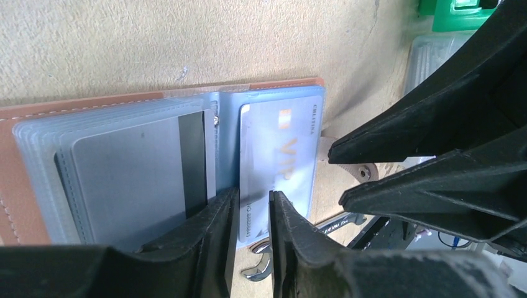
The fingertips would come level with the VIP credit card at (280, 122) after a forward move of 0.027 m.
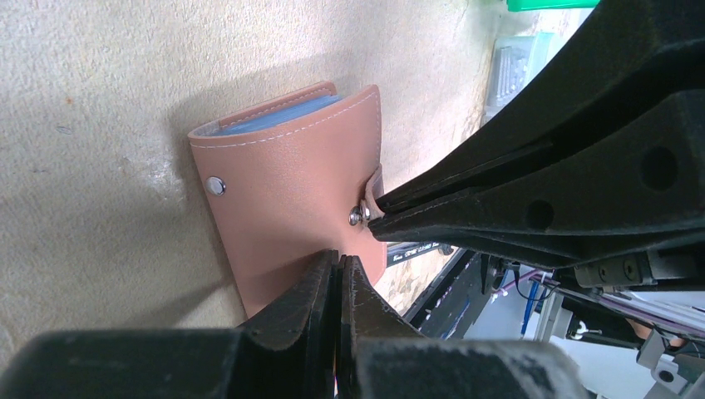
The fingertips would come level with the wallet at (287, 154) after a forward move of 0.008 m.
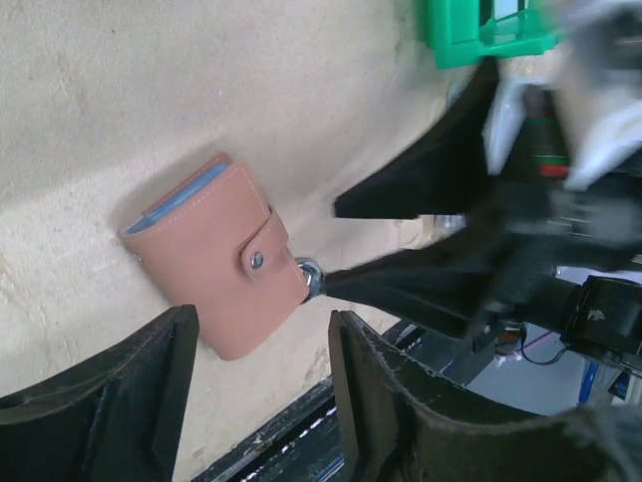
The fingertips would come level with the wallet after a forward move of 0.073 m.
